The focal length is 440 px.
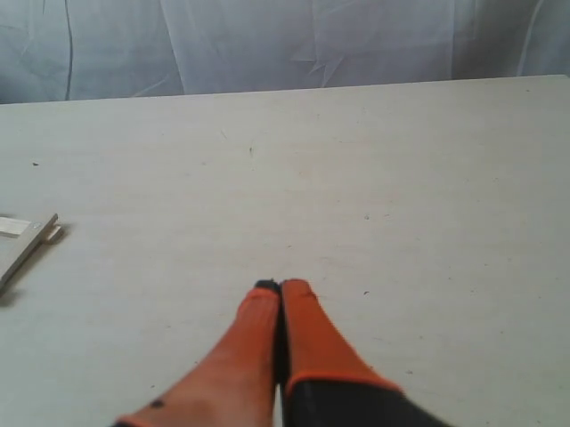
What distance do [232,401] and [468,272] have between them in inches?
12.75

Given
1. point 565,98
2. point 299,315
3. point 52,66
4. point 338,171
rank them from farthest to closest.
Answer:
point 52,66
point 565,98
point 338,171
point 299,315

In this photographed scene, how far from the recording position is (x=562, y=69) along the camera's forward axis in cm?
73.8

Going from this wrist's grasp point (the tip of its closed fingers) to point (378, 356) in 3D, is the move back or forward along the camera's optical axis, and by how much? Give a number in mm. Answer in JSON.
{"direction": "forward", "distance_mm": 175}

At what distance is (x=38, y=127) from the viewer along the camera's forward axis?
62.2cm

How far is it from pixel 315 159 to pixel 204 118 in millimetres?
192

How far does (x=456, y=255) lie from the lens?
36.4 centimetres

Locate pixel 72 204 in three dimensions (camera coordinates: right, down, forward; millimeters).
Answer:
(-221, 10, 463)

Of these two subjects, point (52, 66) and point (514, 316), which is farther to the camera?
point (52, 66)

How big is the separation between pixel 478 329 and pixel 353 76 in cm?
54.3

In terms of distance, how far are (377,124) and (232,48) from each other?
1.058 ft

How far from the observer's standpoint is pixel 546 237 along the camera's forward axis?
0.373 meters

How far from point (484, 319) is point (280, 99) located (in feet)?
1.395

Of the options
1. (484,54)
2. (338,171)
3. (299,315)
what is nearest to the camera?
(299,315)

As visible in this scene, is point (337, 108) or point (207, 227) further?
point (337, 108)

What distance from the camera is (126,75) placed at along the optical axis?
0.800 meters

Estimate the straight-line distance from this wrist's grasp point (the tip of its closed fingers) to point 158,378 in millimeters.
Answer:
212

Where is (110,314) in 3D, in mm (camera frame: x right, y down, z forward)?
(-133, 92, 341)

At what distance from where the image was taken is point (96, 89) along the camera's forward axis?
0.823m

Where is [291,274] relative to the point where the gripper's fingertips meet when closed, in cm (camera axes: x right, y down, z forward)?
(0.7, 3.3, 24.0)

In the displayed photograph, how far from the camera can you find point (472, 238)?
1.238 ft

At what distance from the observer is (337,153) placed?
50.7cm

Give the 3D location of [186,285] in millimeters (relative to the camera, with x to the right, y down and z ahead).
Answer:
(-79, 74, 359)

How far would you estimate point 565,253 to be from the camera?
35.7cm

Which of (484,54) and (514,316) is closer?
(514,316)

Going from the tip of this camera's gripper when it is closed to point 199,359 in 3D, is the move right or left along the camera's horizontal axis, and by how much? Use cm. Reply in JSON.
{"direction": "left", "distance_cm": 5.7}

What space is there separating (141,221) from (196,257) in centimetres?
8.5
